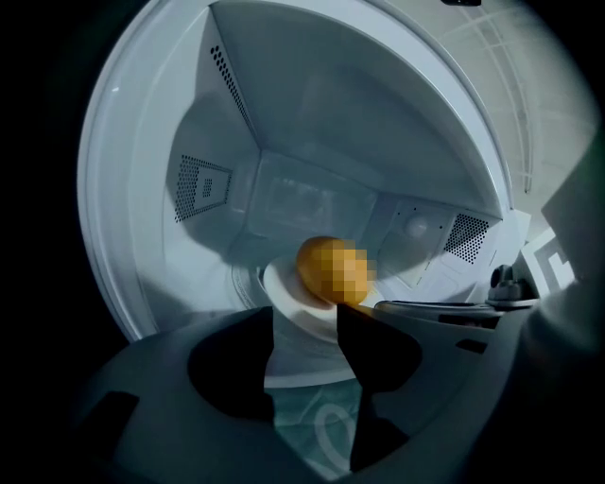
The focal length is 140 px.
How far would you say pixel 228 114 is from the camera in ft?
0.268

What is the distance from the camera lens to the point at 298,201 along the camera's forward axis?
0.301 m

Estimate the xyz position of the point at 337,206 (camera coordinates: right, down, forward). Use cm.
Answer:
(7.9, -7.5, 31.9)

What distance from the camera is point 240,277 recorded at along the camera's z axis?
6.36 inches

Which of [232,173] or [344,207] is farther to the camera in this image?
[344,207]

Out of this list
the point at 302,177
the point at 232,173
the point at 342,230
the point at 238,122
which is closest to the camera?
the point at 238,122

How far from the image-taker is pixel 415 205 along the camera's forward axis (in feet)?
0.693

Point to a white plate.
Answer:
[293,307]

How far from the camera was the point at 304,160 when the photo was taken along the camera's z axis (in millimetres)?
255

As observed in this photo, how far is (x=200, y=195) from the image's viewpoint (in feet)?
0.418

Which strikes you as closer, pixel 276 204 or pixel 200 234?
pixel 200 234

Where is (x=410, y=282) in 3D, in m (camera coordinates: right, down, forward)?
(0.173, 0.070, 0.194)

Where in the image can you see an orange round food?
(332, 269)

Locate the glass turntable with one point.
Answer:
(318, 425)

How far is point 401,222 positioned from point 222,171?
1.006 feet

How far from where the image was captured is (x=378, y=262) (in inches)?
10.87

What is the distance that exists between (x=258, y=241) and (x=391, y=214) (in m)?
0.276

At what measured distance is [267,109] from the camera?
0.335 ft

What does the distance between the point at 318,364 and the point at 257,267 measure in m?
0.137

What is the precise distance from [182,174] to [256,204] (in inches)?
7.88
